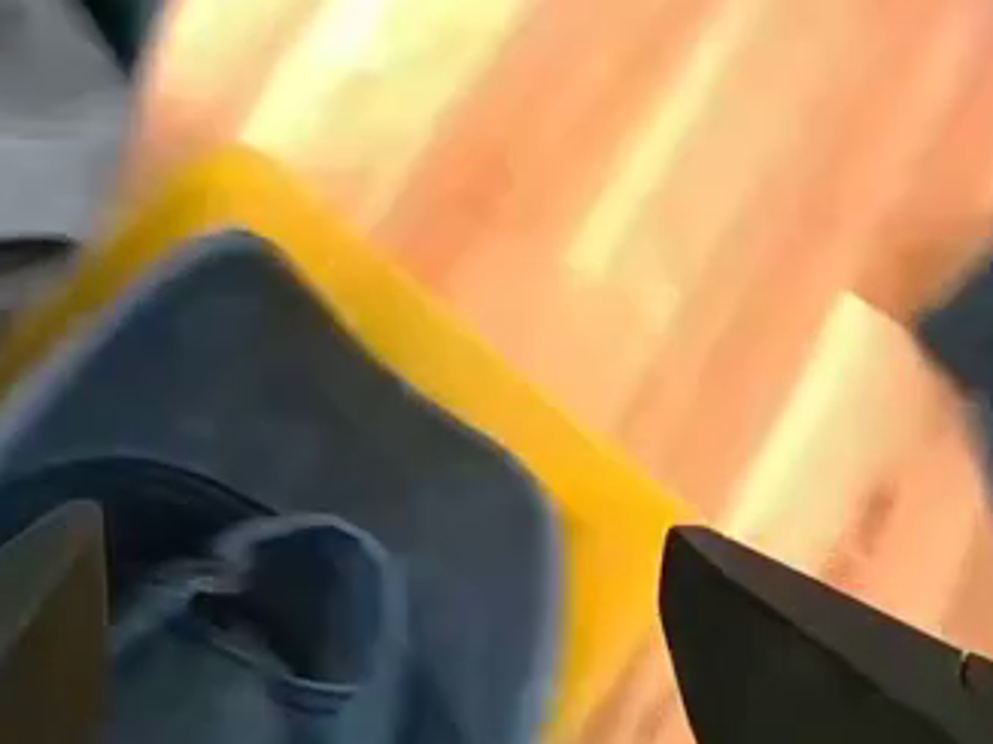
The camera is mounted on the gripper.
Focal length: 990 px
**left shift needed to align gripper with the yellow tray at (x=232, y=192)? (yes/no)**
Yes

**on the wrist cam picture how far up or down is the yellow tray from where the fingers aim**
8 mm up

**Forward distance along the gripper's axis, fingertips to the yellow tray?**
247 mm

